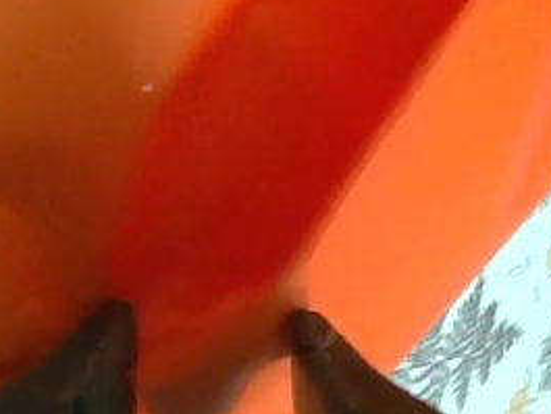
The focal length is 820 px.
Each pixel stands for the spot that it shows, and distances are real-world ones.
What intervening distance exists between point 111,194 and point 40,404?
0.175 ft

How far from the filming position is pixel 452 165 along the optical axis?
178mm

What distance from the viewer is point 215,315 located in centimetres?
14.7

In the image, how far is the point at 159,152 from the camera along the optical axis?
146mm

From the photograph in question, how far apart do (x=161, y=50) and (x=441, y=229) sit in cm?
7.9

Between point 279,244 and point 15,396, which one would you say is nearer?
point 15,396

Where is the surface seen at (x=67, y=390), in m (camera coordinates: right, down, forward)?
(-0.026, 0.023, 0.100)

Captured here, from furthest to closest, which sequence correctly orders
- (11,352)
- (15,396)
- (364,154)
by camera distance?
1. (364,154)
2. (11,352)
3. (15,396)

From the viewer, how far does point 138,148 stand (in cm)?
14.3

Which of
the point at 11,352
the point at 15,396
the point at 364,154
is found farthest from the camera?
the point at 364,154

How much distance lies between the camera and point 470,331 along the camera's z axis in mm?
246

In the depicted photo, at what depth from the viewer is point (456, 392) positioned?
0.828 feet

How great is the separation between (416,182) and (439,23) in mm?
32

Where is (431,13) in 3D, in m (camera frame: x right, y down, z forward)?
(0.030, -0.037, 0.159)

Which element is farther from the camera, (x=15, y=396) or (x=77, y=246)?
(x=77, y=246)

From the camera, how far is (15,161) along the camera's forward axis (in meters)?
0.127

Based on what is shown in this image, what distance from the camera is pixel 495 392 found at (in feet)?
0.881

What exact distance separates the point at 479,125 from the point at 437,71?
2.3 cm

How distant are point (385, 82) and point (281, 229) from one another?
0.035 meters

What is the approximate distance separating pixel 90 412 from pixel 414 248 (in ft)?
0.318

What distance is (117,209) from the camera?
143mm

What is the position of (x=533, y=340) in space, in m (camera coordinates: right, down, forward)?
(0.084, 0.044, 0.274)

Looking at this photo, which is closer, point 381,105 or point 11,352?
point 11,352
